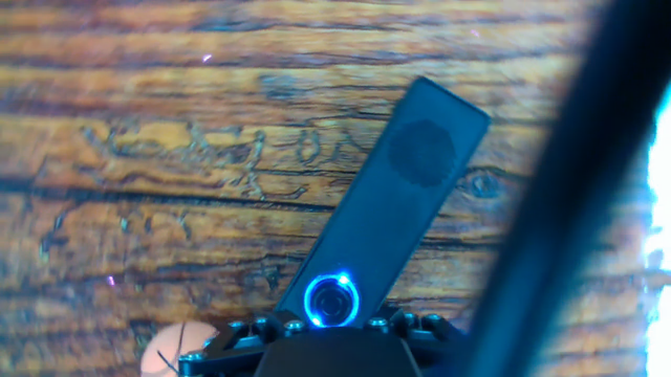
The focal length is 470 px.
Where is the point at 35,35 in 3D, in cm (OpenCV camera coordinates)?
(-22.6, -11.9, 35.0)

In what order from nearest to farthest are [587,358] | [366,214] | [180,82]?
[366,214] → [180,82] → [587,358]

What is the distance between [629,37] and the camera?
36.9 centimetres

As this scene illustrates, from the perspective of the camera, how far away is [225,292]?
364mm

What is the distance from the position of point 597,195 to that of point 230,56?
0.304 metres

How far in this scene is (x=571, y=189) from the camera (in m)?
0.372

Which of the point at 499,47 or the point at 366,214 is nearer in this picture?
the point at 366,214

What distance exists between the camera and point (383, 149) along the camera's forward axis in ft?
1.017

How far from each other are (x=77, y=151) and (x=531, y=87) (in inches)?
13.69

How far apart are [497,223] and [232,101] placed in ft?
0.739

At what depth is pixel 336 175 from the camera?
1.196 ft

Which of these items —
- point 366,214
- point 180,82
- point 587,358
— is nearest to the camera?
point 366,214

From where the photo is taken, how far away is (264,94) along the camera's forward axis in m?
0.359

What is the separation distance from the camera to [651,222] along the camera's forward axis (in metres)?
0.376

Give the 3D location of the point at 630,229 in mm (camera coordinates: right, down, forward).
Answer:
(230, 28, 376)

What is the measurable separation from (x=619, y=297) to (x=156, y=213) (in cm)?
36.8

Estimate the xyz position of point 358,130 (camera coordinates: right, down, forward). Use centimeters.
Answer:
(1.4, -5.0, 36.3)

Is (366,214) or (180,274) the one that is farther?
(180,274)

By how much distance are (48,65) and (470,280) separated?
35.8cm

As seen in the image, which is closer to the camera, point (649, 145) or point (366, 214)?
point (366, 214)

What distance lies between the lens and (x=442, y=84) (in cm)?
36.4

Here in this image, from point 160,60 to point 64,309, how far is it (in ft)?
0.662

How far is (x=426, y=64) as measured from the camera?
0.363 metres
